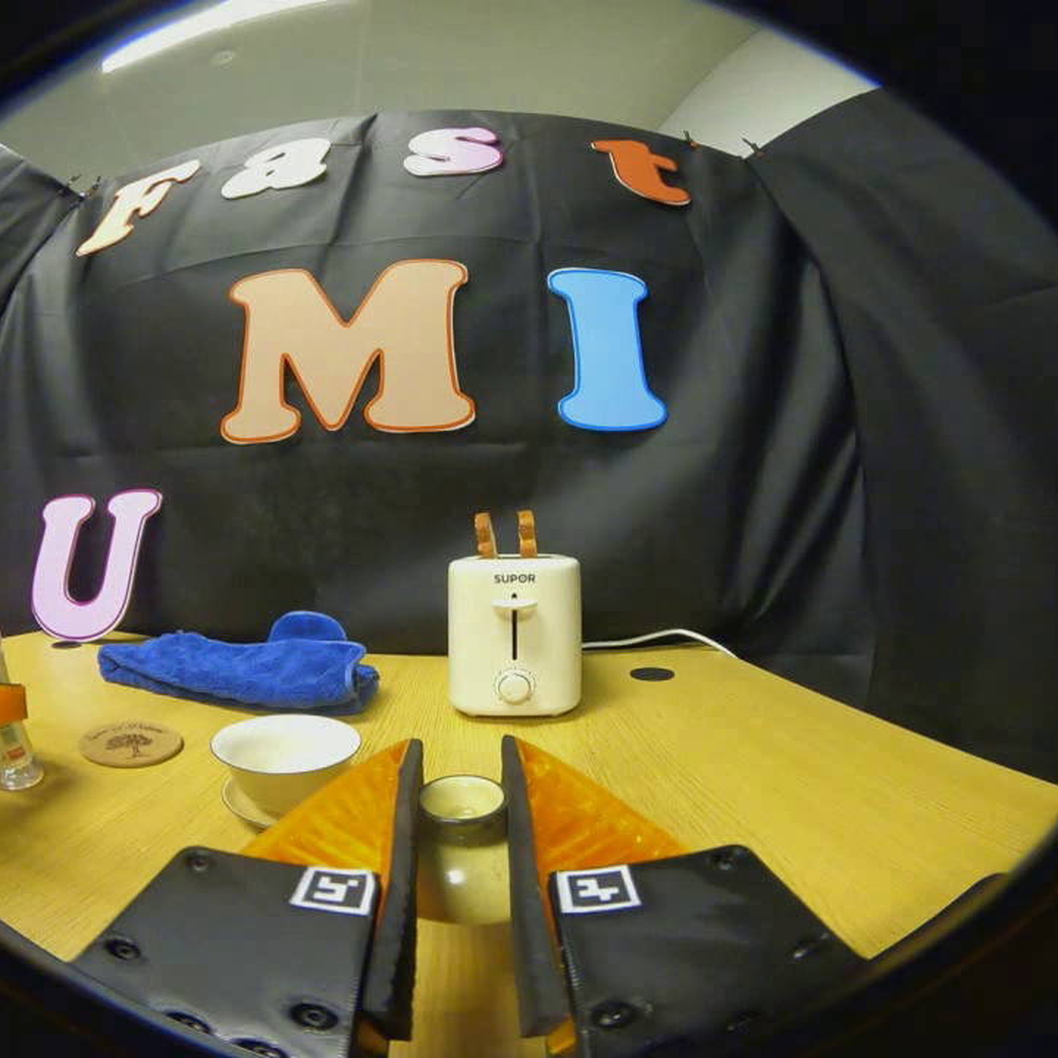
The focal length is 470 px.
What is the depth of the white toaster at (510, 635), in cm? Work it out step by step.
Actual size ≈ 12.4 cm
Edge pixels: (448, 635), (581, 635)
Apparent size = 581 − 448 = 133 px
Depth = focal length × actual size ÷ apparent size = 470 × 12.4 ÷ 133 = 43.8 cm
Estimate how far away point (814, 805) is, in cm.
18.2
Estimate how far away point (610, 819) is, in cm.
8.7
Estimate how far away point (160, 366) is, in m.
0.62
